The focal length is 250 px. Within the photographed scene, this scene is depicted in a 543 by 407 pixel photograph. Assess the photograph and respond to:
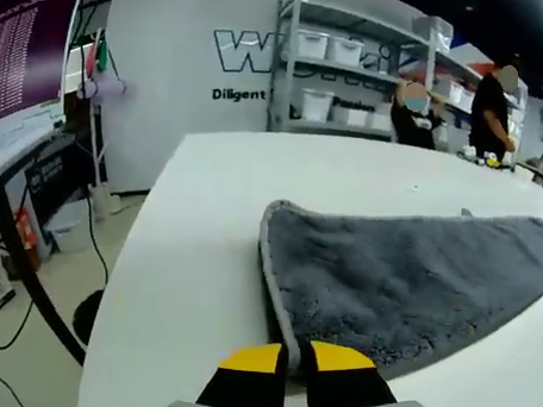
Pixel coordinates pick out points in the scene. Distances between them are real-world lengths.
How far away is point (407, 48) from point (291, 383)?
11.405 feet

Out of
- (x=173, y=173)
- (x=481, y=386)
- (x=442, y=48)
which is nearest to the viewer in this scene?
(x=481, y=386)

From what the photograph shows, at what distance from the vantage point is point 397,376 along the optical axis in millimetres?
107

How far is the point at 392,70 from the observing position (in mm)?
2598

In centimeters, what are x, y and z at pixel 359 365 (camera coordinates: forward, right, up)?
(7.8, 3.3, -6.2)

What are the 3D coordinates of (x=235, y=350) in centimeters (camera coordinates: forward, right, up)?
(13.0, -2.3, -8.5)

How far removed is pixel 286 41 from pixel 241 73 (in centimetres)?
55.0

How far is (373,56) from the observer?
2.496 m

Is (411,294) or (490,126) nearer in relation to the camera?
(411,294)

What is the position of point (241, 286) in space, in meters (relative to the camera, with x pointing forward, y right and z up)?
(0.182, -0.024, -0.062)

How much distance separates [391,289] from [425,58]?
3.575m

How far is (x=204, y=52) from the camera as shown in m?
2.097

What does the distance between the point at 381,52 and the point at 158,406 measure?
3400mm

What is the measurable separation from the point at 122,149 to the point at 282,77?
5.707 ft

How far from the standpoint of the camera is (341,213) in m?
0.309

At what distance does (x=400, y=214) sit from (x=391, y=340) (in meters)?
0.234

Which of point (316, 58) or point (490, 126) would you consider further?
point (316, 58)

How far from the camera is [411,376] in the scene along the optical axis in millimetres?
106

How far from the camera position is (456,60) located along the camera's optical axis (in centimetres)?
205.3

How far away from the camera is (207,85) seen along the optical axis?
2250mm

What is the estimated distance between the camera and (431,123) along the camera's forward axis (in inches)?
64.31

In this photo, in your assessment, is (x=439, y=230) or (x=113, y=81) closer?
(x=439, y=230)

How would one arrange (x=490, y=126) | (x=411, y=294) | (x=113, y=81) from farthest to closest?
(x=113, y=81)
(x=490, y=126)
(x=411, y=294)
